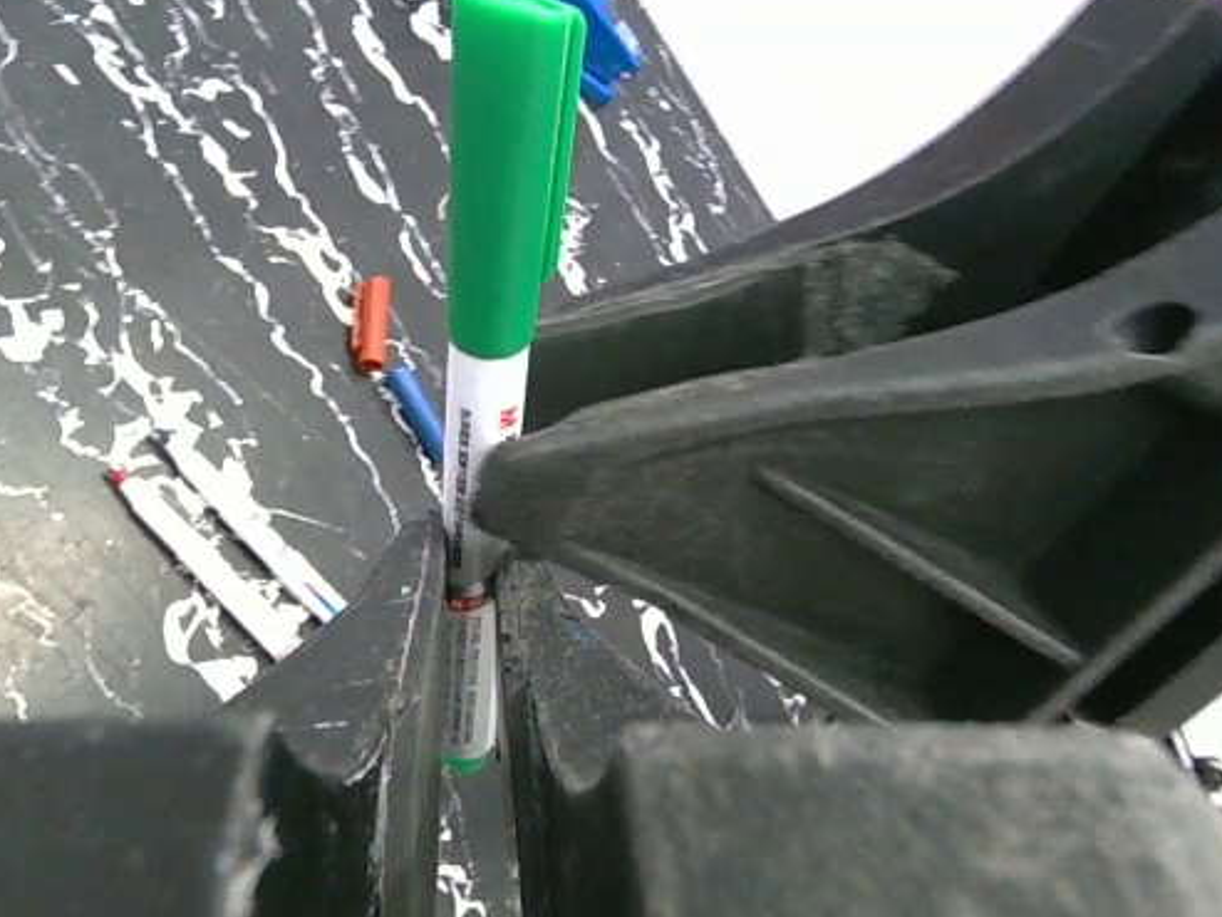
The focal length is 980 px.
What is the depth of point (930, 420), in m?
0.12
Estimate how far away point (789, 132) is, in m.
0.70
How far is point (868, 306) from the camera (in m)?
0.15
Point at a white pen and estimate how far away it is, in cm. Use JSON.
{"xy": [189, 546], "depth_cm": 32.0}
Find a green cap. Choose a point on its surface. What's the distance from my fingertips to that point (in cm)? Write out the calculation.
Where the fingertips would meet: at (471, 551), depth ≈ 14.9 cm
Green cap: at (514, 38), depth ≈ 8.9 cm
Ahead = object depth − fingertip depth = 8.9 − 14.9 = -6.0 cm
Right of the fingertips ≈ 0.5 cm
Down from the fingertips ≈ -5.5 cm
Total distance = √(ahead² + right² + down²) = √((-6.0)² + 0.5² + (-5.5)²) = 8.2 cm
